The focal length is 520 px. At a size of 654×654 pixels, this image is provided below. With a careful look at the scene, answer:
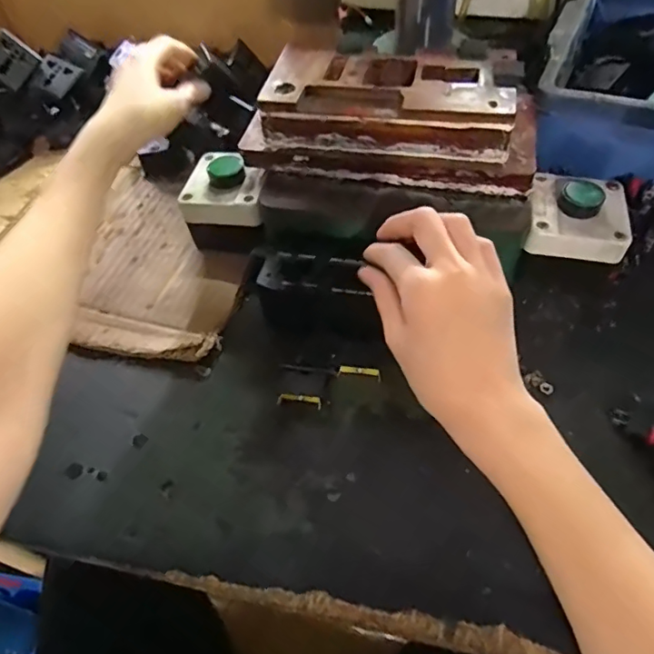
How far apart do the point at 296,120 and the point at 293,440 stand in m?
0.23

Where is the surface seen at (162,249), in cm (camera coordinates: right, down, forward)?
(-14.2, -6.7, 45.0)

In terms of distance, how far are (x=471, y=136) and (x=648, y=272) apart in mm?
171

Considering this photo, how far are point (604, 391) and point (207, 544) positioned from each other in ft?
0.89

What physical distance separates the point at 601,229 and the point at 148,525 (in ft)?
1.16

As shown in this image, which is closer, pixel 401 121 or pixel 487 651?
pixel 487 651

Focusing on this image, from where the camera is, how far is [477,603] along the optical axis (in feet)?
0.93

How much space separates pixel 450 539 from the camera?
30.2 cm

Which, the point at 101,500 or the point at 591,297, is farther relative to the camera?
the point at 591,297

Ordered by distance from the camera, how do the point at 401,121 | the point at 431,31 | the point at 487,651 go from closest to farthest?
the point at 487,651, the point at 401,121, the point at 431,31

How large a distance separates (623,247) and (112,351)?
0.37 meters

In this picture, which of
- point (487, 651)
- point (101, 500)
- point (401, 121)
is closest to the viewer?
point (487, 651)

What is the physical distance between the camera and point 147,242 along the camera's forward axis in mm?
456

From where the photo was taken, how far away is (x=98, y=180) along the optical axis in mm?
381

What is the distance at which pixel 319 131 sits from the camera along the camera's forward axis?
380mm

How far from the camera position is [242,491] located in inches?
12.77

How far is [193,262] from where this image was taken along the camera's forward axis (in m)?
0.44

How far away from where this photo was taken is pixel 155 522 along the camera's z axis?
31.6 cm

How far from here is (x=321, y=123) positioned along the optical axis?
0.38 m

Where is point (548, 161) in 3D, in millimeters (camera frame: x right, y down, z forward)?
(178, -134, 421)

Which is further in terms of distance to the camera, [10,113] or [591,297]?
[10,113]

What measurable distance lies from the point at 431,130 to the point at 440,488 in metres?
0.24

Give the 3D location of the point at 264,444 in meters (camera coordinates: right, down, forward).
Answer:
(-0.041, 0.077, 0.342)
